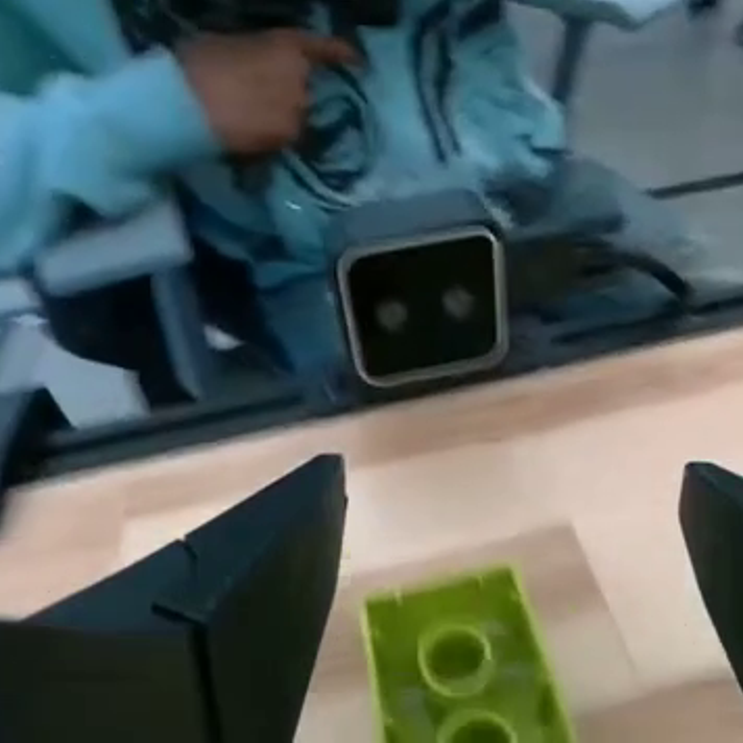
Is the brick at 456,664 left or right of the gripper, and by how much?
Just about 10 millimetres to the left.
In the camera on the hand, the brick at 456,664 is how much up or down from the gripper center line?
Around 39 millimetres down, I think.
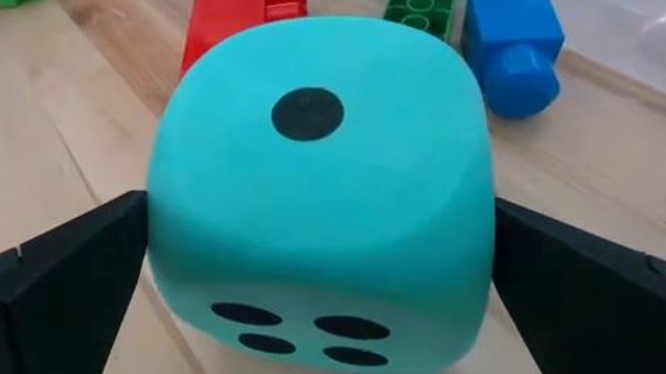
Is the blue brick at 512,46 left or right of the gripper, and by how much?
Just about 87 millimetres to the right.
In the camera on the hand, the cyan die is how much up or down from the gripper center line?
Around 14 millimetres up, I think.
